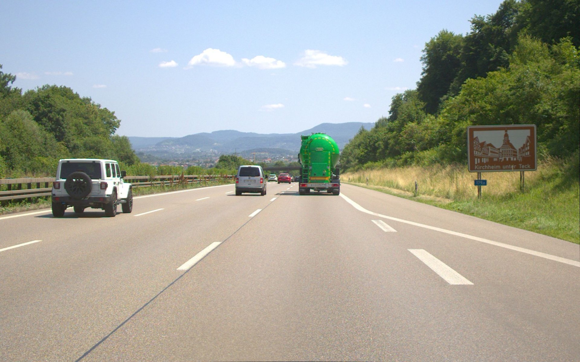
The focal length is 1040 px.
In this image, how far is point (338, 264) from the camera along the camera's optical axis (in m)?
16.6

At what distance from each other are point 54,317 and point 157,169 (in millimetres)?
59523

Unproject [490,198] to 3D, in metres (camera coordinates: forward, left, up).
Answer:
(42.52, -8.32, -0.88)

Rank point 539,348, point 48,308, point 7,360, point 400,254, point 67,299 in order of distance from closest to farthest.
point 7,360
point 539,348
point 48,308
point 67,299
point 400,254

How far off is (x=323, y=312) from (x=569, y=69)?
159ft

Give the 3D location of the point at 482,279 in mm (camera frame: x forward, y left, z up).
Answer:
(14529, -2730, -1420)

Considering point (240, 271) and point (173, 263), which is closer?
point (240, 271)

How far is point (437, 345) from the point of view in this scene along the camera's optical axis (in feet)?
29.5

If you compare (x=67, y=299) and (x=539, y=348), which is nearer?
(x=539, y=348)

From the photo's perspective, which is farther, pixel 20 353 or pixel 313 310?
pixel 313 310

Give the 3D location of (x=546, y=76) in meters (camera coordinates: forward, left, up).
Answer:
(56.15, -14.05, 5.43)

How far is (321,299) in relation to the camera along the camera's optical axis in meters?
12.2

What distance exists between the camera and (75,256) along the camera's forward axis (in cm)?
1778

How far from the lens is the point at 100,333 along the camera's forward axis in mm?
9610

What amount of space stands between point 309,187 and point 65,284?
49498mm

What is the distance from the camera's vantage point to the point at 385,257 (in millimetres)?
18022

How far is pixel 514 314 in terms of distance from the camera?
1100cm

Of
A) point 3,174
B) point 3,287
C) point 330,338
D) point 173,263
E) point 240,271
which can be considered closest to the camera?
point 330,338

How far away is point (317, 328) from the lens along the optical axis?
10.0 m

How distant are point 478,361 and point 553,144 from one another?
4664 cm

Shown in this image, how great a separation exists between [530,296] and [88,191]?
63.9 ft

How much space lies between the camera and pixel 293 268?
16.1 m

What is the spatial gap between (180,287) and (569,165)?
35.6 metres
